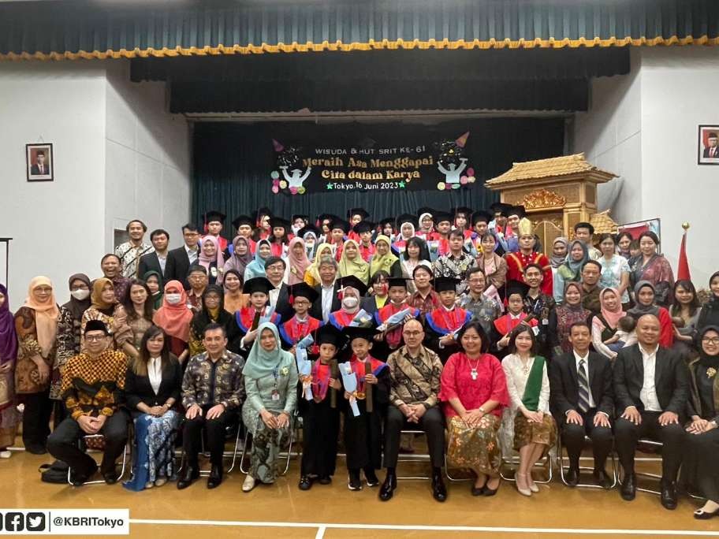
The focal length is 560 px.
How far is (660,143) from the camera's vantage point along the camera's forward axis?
7.06 m

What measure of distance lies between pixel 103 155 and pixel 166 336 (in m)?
4.11

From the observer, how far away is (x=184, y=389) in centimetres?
403

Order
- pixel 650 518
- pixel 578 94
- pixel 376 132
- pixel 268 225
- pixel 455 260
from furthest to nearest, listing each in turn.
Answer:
pixel 376 132 → pixel 578 94 → pixel 268 225 → pixel 455 260 → pixel 650 518

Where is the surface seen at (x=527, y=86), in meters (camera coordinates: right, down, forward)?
(2.72, -2.96, 8.96)

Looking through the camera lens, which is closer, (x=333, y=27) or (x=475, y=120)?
(x=333, y=27)

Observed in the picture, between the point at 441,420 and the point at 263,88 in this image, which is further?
the point at 263,88

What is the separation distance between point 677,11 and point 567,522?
6291 millimetres

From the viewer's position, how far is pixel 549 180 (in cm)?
773

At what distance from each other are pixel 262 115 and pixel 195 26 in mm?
3442

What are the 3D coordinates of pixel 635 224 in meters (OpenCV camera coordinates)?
(3.41, -0.56, 6.80)

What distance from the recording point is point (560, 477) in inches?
156

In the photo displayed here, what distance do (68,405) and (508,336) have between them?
320 cm

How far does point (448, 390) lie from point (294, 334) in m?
1.27

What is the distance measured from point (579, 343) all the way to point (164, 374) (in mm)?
2971

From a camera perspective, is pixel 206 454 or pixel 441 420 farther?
pixel 206 454

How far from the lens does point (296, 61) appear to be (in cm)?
794

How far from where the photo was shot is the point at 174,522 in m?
3.34

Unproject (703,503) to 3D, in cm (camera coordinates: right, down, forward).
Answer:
(218, 148, 349)

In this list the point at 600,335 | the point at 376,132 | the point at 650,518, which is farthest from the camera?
the point at 376,132

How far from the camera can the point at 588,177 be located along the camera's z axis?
738cm

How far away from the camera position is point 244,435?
435 cm

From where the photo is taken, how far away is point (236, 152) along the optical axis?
10.8 m
